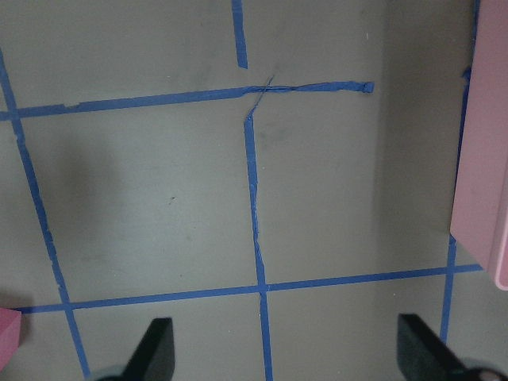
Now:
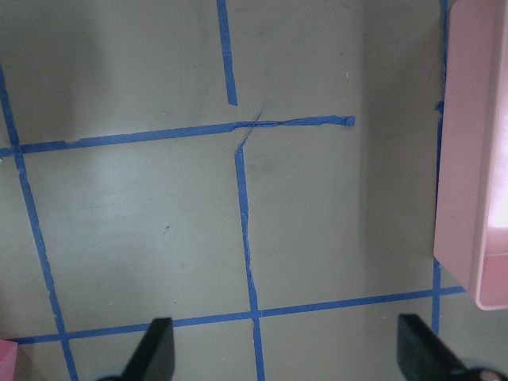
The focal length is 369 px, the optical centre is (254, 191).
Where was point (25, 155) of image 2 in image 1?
[22, 120]
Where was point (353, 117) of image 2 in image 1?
[372, 83]
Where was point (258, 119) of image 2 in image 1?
[270, 84]
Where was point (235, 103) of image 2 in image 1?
[245, 66]
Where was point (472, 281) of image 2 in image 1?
[493, 260]
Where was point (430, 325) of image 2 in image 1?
[441, 304]
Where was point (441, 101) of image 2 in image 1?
[468, 68]
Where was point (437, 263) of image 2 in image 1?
[453, 240]
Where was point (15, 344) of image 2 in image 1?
[19, 313]
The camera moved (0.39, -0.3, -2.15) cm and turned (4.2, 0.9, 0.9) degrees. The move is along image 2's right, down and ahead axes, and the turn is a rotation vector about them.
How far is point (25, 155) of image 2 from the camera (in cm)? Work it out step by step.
In image 1: (22, 120)
Lens distortion: small
Without the rotation = (22, 120) rotated by (-4.2, -0.9, -0.9) degrees = (16, 151)
Disparity in x = 16 - 25 = -9 px, too small to triangulate
Depth by eye ≈ 40.7 cm
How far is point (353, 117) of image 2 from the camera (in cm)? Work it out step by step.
In image 1: (372, 83)
Lens distortion: small
Without the rotation = (372, 83) rotated by (-4.2, -0.9, -0.9) degrees = (362, 111)
Disparity in x = 362 - 353 = 9 px, too small to triangulate
Depth by eye ≈ 41.8 cm
